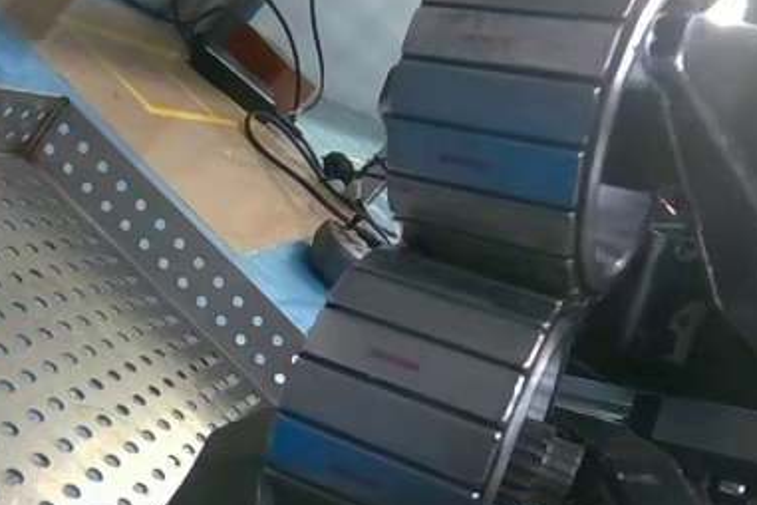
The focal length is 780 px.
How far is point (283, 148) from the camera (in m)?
0.885
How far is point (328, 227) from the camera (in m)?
0.667
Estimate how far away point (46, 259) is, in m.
0.348
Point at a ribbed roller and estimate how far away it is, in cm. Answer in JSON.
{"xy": [515, 78], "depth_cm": 8.1}
